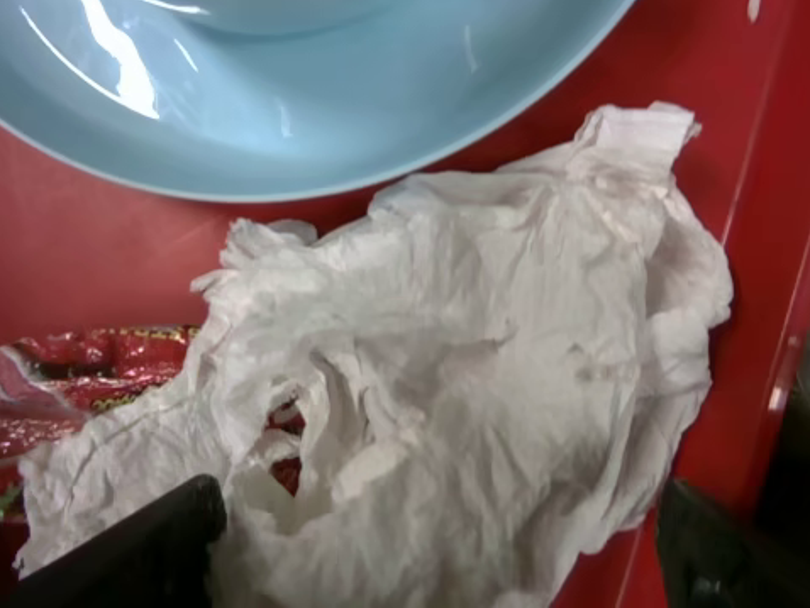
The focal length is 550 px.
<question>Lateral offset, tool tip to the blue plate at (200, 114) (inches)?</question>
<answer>left by 2</answer>
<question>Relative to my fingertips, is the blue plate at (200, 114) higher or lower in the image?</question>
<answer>higher</answer>
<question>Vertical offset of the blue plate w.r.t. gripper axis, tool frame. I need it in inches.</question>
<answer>up by 2</answer>
